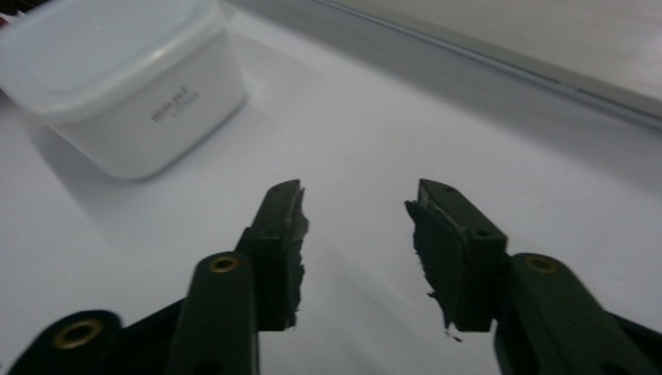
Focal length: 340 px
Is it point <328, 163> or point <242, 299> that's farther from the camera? point <328, 163>
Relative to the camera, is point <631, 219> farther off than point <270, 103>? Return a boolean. false
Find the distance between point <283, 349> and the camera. 5.6 inches
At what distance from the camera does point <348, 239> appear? 6.5 inches
